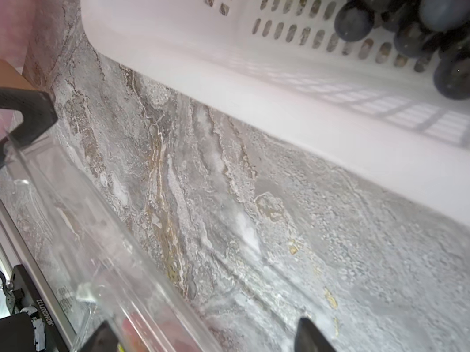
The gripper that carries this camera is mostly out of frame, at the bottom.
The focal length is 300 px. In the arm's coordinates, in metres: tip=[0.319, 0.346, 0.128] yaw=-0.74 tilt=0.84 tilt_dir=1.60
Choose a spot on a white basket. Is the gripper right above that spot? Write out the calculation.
White basket: pixel (187, 13)
Where the gripper would land: (315, 271)
Offset right in the image ≈ -0.060 m
Offset up in the image ≈ 0.154 m
Image right, in the arm's axes = (cos(yaw), sin(yaw)) = (cos(-0.74), sin(-0.74)) = (0.738, -0.674)
Image up, in the arm's axes = (-sin(yaw), cos(yaw)) = (0.674, 0.738)
Move = offset right × image right + offset up × image up = -0.060 × (0.738, -0.674) + 0.154 × (0.674, 0.738) = (0.060, 0.154) m
Goal = tip + move = (0.319, 0.346) + (0.060, 0.154) = (0.379, 0.500) m
Distance to move = √(0.060² + 0.154²) = 0.165 m
Lined up (within 0.02 m)? 0.165 ≥ 0.02, so no
